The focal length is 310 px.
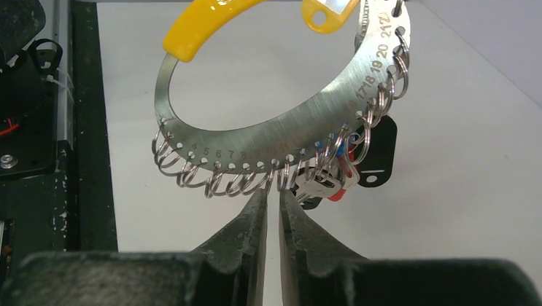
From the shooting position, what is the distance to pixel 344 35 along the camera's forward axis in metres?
0.592

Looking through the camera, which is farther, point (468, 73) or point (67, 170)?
point (468, 73)

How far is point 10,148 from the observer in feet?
1.051

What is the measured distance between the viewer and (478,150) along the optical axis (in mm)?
453

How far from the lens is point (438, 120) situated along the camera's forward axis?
0.482 metres

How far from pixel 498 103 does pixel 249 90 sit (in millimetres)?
437

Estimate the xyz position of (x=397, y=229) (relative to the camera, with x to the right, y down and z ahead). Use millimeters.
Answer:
(142, 86, 348)

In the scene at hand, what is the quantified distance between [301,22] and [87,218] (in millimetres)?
484

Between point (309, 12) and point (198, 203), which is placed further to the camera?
point (198, 203)

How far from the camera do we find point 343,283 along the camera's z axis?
0.033 m

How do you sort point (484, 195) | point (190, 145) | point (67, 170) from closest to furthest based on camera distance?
point (190, 145), point (67, 170), point (484, 195)

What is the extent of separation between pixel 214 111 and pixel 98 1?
1.181ft

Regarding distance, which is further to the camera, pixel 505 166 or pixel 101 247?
pixel 505 166

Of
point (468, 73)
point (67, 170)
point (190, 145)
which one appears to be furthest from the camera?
point (468, 73)

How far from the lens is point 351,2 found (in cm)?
13.5

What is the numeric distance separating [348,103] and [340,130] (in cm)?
1.3

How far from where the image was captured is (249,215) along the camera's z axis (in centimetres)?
10.7

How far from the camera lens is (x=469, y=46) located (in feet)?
2.134

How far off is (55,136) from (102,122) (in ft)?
0.180

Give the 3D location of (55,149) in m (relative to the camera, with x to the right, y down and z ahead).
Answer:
(-0.228, -0.003, 0.332)

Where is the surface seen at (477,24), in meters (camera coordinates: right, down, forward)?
(0.423, -0.264, 0.634)

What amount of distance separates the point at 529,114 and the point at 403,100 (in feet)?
0.790

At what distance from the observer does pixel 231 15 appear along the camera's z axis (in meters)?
0.144
